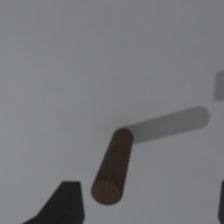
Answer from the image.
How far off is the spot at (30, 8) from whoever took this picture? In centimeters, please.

18.4 cm

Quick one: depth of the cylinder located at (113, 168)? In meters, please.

0.141 m

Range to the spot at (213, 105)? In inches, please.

7.1 in

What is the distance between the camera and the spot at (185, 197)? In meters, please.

0.214 m

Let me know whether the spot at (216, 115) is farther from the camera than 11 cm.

yes

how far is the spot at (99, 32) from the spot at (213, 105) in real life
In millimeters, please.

108 mm

